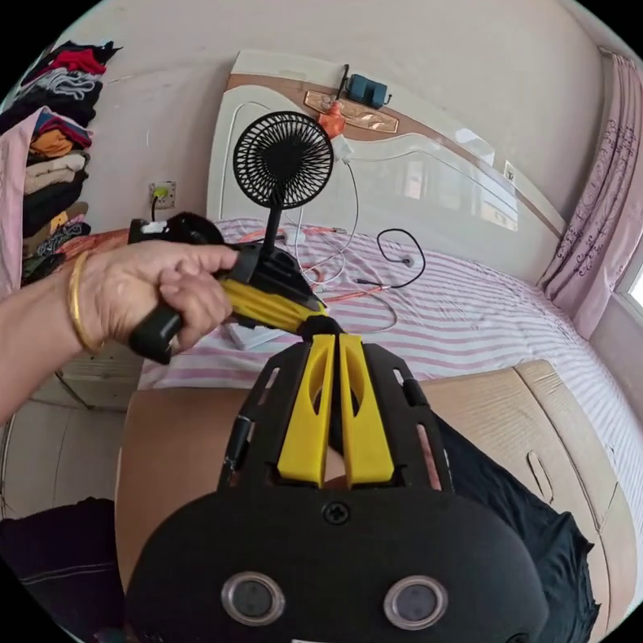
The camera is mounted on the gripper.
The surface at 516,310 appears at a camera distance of 0.916 meters.
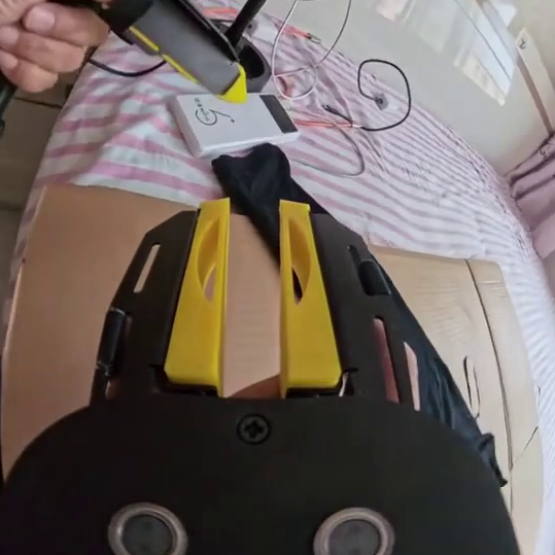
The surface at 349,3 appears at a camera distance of 0.592 meters.
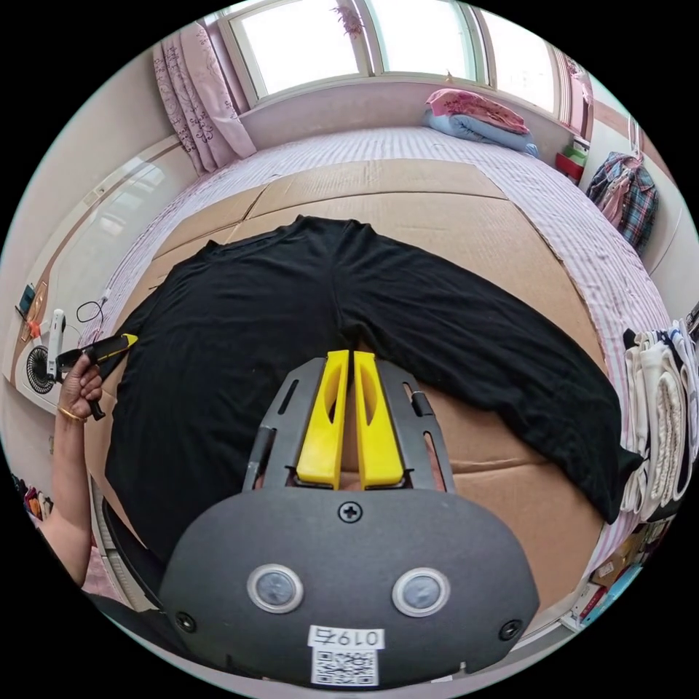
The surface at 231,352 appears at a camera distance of 0.289 meters.
